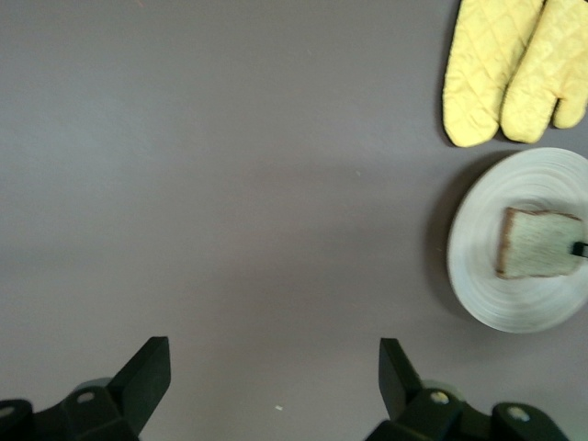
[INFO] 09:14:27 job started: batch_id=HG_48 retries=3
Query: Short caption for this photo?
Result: Bread and yellow oven mitts on a grey table
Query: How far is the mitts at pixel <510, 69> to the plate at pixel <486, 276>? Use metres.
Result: 0.318 m
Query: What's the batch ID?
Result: HG_48
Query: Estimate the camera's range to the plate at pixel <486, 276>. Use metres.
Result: 0.575 m
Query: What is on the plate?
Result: a slice of bread
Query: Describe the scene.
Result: A mostly empty grey surface is seen from above, with a pair of yellow quilted oven mitts at the top right. Below them is a white plate holding a slice of bread, partly cut off by the right edge. Two black gripper fingers reach in from the bottom.
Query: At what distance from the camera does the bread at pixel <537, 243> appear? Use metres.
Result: 0.559 m
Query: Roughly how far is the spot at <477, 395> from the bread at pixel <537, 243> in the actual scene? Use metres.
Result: 0.299 m
